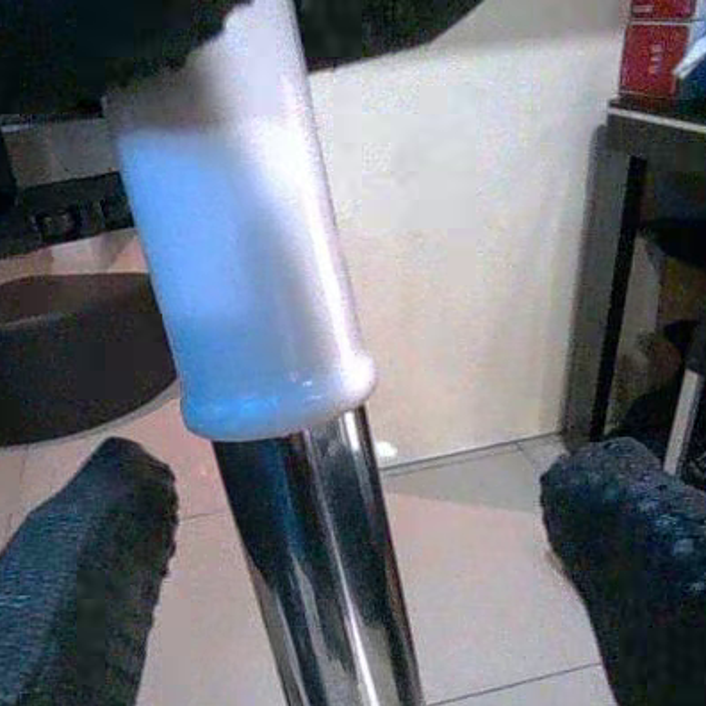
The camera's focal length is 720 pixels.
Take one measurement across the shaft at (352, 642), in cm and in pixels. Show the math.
True size ≈ 2.2 cm
Edges: (275, 658), (408, 631)
Apparent size = √((408 - 275)² + (658 - 631)²) = 136 px
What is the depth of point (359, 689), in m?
0.112
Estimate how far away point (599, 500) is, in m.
0.088
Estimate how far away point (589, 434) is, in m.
1.271
